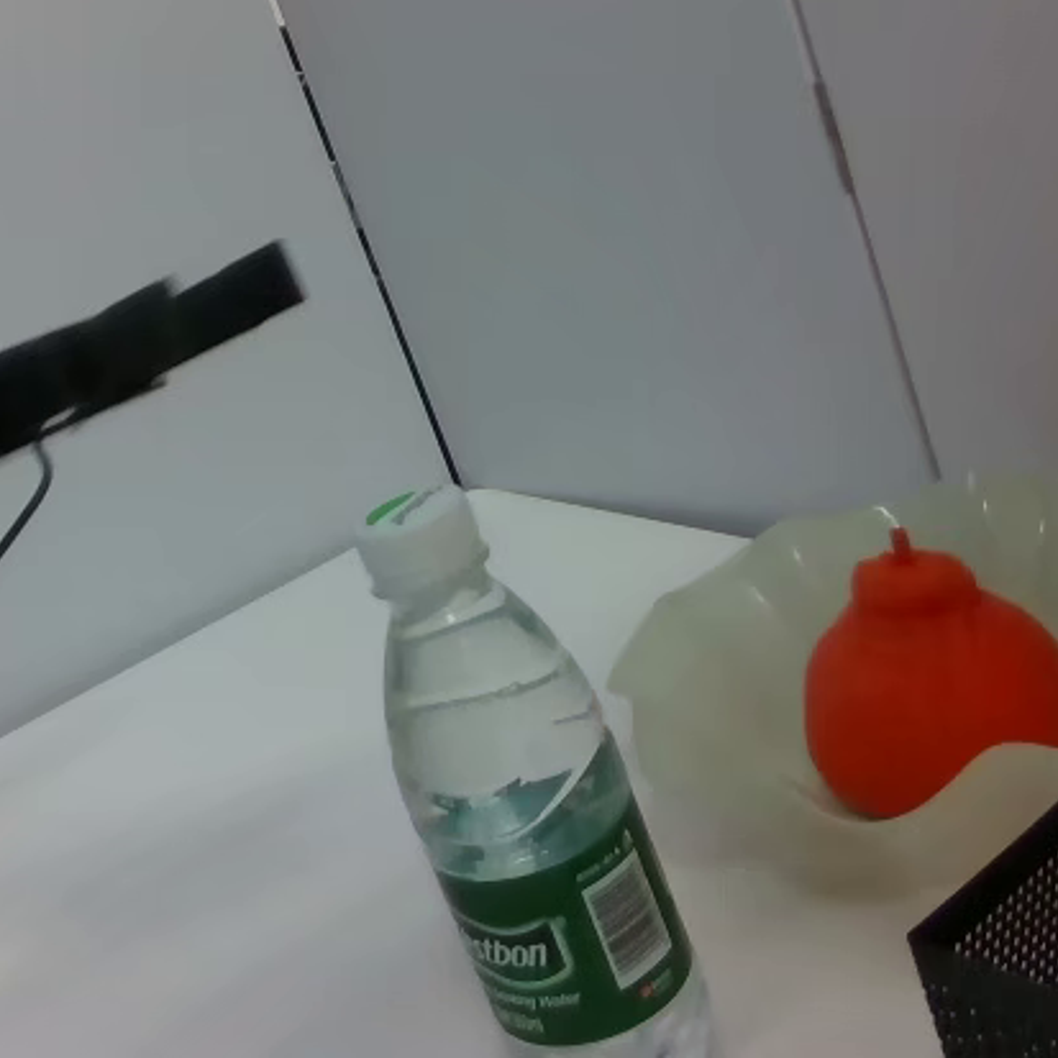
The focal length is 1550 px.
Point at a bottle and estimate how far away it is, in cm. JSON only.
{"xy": [518, 795], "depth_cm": 40.2}
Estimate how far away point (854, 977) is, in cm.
45.1
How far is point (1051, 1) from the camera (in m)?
0.52
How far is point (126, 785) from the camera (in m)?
0.78
